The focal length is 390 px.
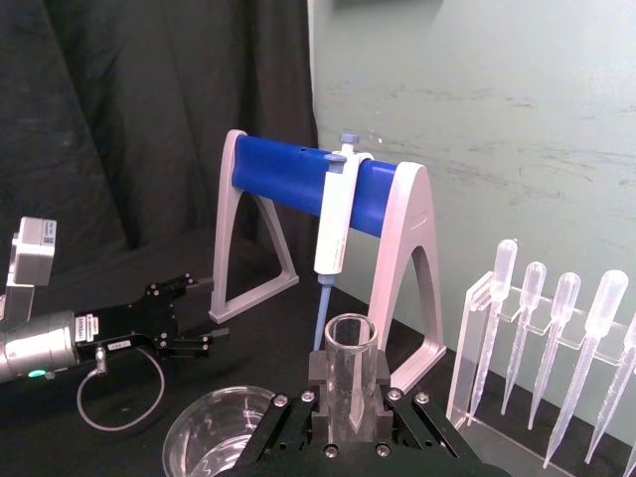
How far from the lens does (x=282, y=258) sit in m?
0.67

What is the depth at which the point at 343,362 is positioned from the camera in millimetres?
129

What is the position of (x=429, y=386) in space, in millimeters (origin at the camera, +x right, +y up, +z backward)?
(139, -181, -480)

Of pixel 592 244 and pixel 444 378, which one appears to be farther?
pixel 592 244

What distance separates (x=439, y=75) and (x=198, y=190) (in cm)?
56.5

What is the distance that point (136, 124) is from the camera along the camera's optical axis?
775 millimetres

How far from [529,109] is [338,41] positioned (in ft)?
1.44

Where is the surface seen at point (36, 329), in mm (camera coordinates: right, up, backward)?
(-270, -87, -372)

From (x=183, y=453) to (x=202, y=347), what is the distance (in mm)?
134

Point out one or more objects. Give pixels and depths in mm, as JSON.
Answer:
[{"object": "tube", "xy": [349, 373], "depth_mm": 130}]

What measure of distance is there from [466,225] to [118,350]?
654 millimetres

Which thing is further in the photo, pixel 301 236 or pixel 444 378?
pixel 301 236

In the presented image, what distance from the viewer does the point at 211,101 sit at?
83.7 cm

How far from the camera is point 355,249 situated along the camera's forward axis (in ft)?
3.56

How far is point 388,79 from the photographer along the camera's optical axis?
2.642ft

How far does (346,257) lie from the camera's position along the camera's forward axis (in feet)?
3.69

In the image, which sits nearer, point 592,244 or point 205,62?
point 592,244

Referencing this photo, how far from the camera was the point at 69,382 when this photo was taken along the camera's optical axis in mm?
500
